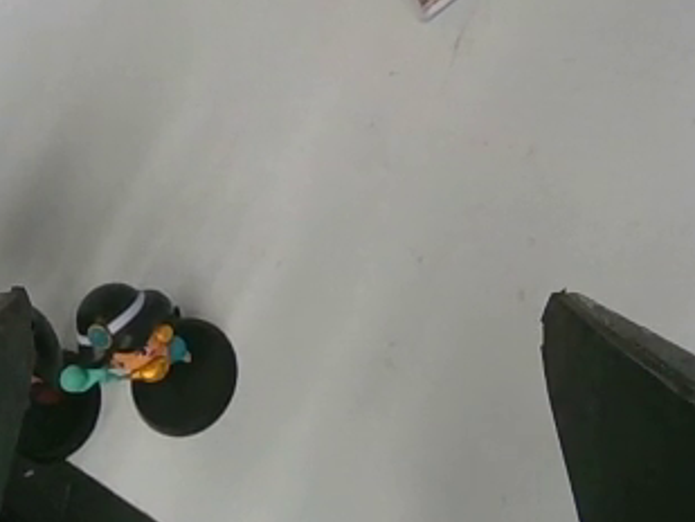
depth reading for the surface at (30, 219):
15.6 inches
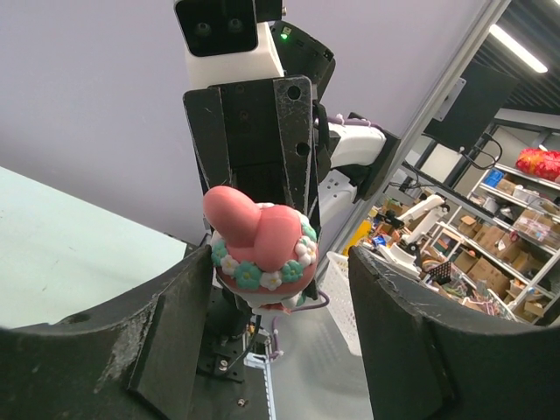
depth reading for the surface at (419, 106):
30.4 inches
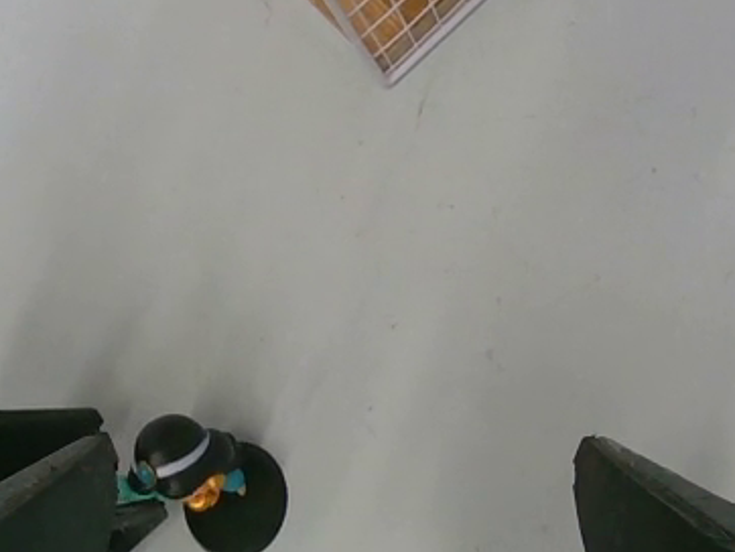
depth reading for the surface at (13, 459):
11.5 inches
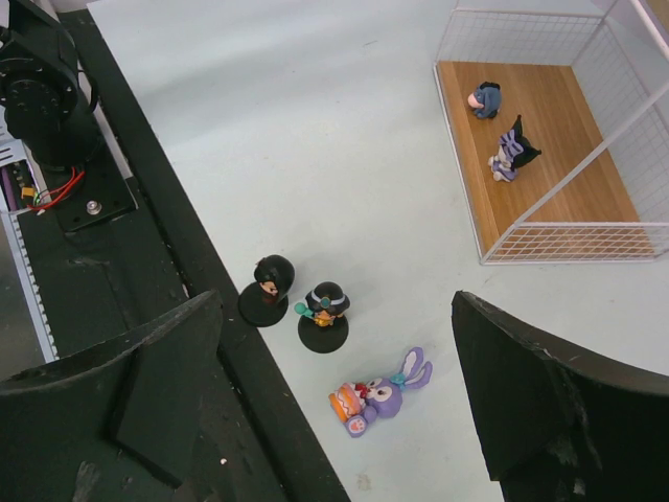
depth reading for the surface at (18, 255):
15.2 inches
